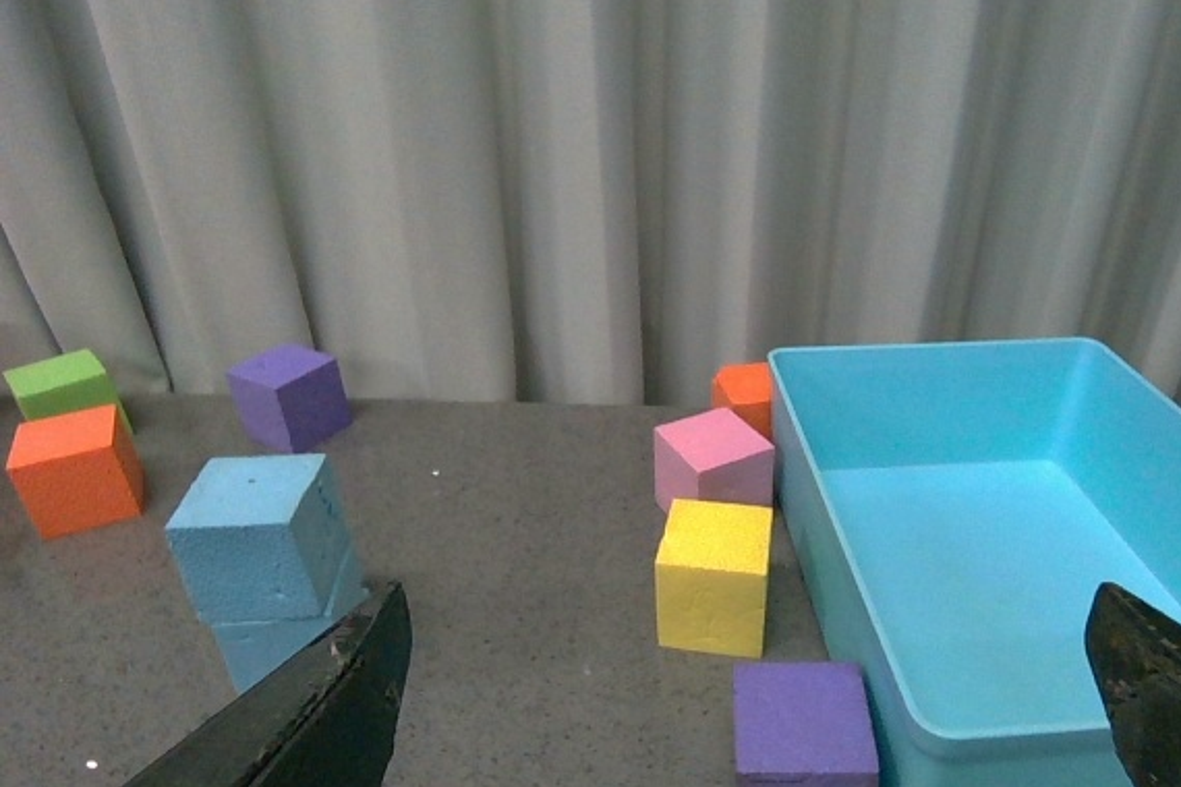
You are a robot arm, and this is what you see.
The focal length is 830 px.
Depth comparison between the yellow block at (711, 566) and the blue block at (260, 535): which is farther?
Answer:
the yellow block
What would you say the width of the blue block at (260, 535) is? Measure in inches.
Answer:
3 inches
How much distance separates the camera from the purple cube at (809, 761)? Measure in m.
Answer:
0.33 metres
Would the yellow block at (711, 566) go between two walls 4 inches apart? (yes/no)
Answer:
yes
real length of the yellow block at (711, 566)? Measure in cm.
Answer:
8 centimetres
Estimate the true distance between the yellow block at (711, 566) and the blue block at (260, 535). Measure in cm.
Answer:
22 centimetres
